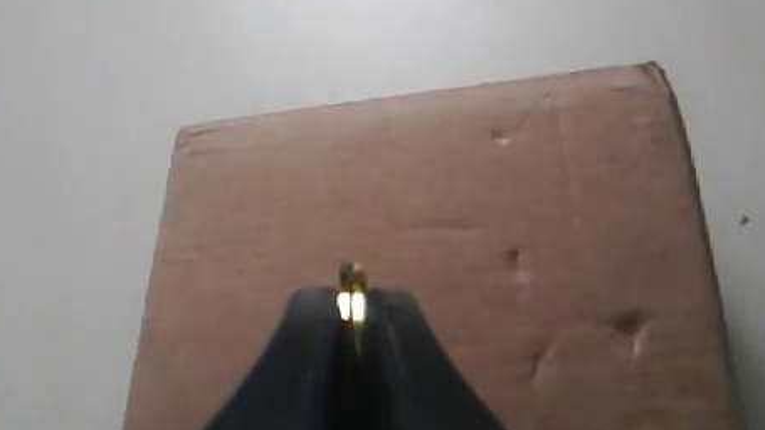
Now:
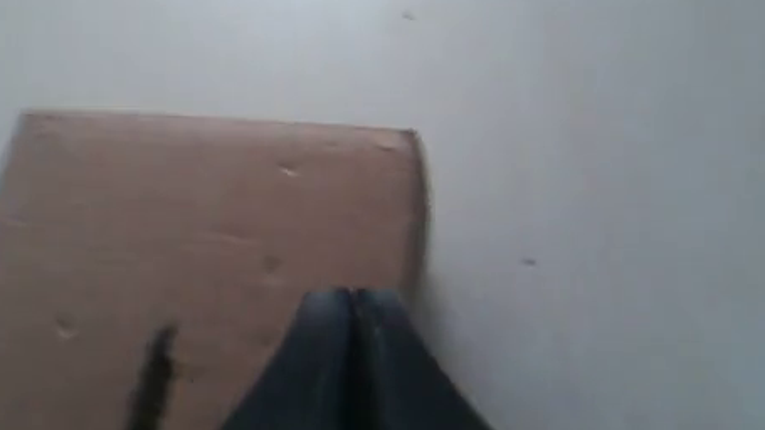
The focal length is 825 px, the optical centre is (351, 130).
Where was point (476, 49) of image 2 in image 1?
[606, 5]
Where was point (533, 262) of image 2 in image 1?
[747, 225]
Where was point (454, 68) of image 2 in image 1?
[586, 31]
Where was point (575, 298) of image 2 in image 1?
out of view
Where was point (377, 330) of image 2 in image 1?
on the gripper
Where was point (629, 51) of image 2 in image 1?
out of view
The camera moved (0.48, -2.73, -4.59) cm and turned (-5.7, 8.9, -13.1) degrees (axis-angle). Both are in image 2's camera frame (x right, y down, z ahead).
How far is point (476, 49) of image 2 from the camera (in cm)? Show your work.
In image 1: (606, 5)
Lens distortion: small
With the camera's turn undone = (606, 5) rotated by (5.7, -8.9, 13.1) degrees = (505, -28)
Parallax in y = -28 - 49 = -77 px
Pixels from centre = -28 - 130 = -158 px
Depth = (focal length * move down - pixels from centre * move ahead) / parallax = (825 * (-2.73) - (-158) * (-4.59)) / (-77) = (-2252.25 - 725.22) / (-77) = -2977.47 / (-77) = 38.7 cm
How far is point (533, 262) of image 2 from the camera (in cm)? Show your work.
In image 1: (747, 225)
Lens distortion: small
With the camera's turn undone = (747, 225) rotated by (5.7, -8.9, 13.1) degrees = (577, 207)
Parallax in y = 207 - 262 = -55 px
Pixels from centre = 207 - 130 = 77 px
Depth = (focal length * move down - pixels from centre * move ahead) / parallax = (825 * (-2.73) - 77 * (-4.59)) / (-55) = (-2252.25 - (-353.43)) / (-55) = -1898.82 / (-55) = 34.5 cm
